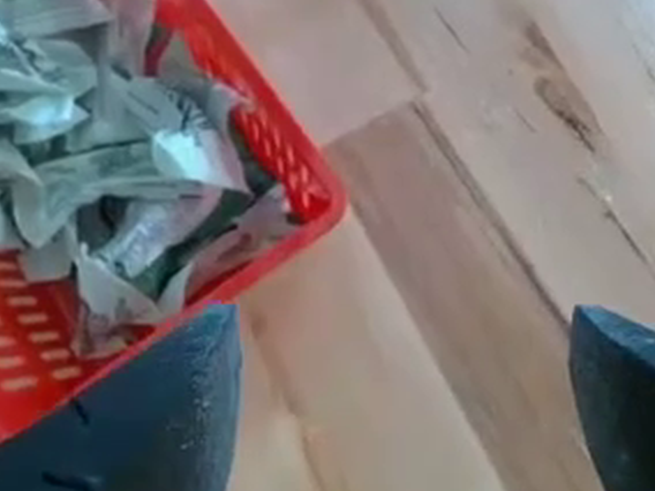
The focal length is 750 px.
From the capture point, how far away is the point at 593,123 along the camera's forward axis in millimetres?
250

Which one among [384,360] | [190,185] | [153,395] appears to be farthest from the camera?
[384,360]

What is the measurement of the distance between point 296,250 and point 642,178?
125 mm

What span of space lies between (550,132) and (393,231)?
0.063m

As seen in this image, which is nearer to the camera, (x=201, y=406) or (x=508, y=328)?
(x=201, y=406)

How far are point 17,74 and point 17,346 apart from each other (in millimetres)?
80

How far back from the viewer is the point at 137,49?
25.0 cm

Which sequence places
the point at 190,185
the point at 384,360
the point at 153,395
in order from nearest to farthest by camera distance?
the point at 153,395, the point at 190,185, the point at 384,360

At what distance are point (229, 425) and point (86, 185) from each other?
146 millimetres

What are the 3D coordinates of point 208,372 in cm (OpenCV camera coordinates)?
(-1.4, 1.5, 8.8)

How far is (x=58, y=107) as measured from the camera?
21.3 centimetres

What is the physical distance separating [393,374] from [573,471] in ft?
0.207

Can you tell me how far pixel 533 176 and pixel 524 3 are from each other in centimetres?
6.3

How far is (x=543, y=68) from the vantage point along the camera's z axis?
10.03 inches

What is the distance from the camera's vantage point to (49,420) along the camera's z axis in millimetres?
73

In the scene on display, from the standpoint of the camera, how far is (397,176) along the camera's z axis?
10.02 inches

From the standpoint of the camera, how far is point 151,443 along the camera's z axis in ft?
0.233

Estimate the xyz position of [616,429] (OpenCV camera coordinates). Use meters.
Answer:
(0.035, 0.022, 0.091)

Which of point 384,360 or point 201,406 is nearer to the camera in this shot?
point 201,406

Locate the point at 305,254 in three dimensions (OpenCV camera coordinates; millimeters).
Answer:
(-7, 3, 254)

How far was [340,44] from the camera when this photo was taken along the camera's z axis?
26.3cm

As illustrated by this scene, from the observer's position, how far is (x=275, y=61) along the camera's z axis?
0.869ft
